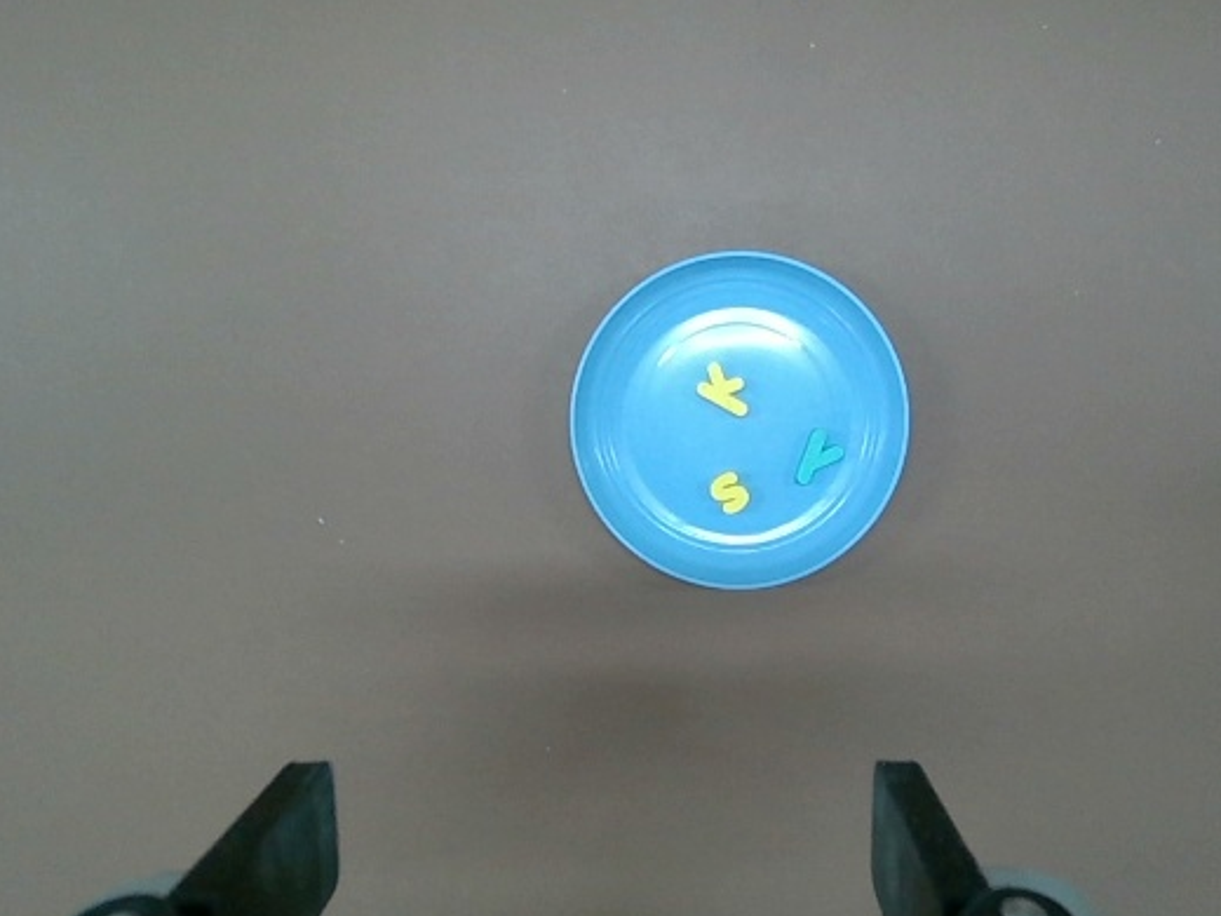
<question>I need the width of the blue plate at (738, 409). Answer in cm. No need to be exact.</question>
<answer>20 cm</answer>
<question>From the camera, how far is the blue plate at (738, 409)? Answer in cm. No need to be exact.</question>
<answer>55 cm</answer>
